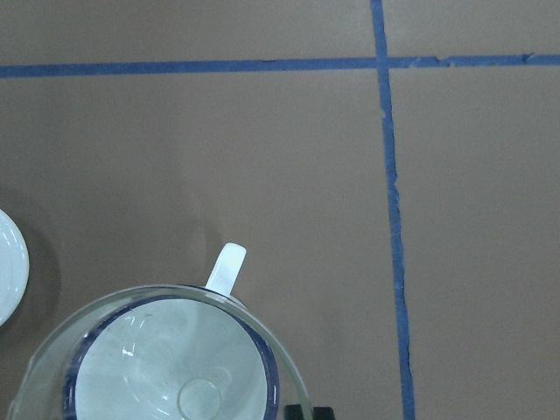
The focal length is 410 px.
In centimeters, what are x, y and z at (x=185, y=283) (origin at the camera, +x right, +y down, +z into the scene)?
(-7.5, 5.6, 31.8)

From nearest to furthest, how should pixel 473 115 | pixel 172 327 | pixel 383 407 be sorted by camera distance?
pixel 172 327 < pixel 383 407 < pixel 473 115

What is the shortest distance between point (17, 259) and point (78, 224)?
5.0 cm

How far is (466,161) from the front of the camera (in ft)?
1.146

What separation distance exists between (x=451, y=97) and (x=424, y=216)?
0.356 ft

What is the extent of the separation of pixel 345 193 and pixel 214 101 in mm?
133

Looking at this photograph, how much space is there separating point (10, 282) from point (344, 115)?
293 mm

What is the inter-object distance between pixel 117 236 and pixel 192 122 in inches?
4.29

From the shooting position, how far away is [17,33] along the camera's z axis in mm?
331

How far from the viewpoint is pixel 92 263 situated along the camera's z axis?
31.4cm

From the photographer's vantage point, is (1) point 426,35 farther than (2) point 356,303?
Yes

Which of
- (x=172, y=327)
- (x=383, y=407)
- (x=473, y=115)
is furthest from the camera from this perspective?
(x=473, y=115)

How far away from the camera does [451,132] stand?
35.1 centimetres

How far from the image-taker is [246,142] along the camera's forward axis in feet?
1.102

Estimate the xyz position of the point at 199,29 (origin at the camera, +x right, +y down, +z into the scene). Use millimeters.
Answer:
(-69, -155, 344)

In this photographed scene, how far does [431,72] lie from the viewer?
35.6 centimetres

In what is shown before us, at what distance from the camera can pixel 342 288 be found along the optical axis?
328 mm

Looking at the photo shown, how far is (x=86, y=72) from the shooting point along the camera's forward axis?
33.2 cm

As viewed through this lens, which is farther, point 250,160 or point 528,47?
point 528,47

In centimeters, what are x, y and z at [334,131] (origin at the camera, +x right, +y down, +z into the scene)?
(4.6, -6.8, 34.3)

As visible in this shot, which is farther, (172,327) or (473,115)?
(473,115)

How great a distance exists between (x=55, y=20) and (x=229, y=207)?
0.212 meters

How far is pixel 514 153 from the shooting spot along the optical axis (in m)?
0.354
